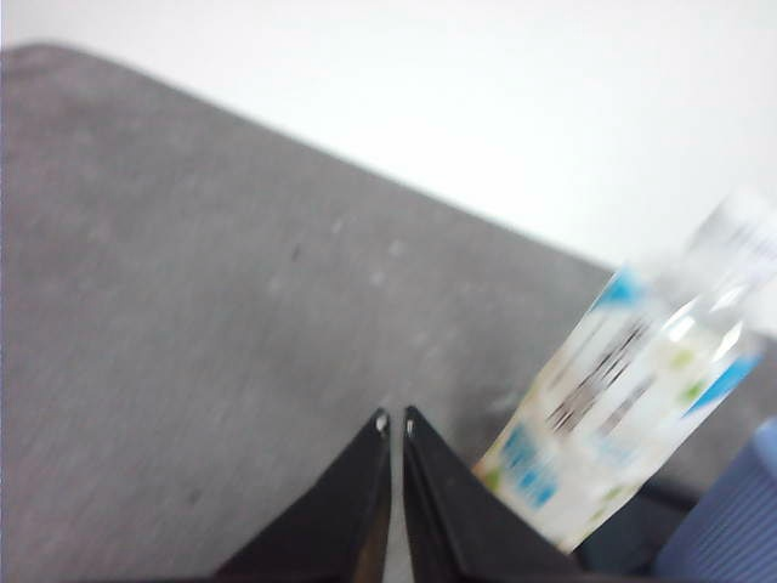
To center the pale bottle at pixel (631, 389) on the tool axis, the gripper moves 9.1 centimeters to the right and 4.1 centimeters down.
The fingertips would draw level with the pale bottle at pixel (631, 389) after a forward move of 8.5 centimeters.
